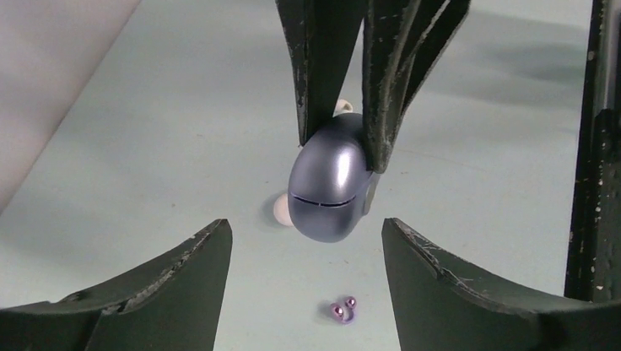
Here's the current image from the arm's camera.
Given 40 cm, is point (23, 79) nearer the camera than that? no
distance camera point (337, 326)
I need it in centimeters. roughly 38.2 cm
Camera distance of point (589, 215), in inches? roughly 15.3 in
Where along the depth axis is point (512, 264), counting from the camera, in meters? roughly 0.381 m
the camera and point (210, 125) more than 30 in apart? no
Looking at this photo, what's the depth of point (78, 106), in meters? roughly 0.566 m
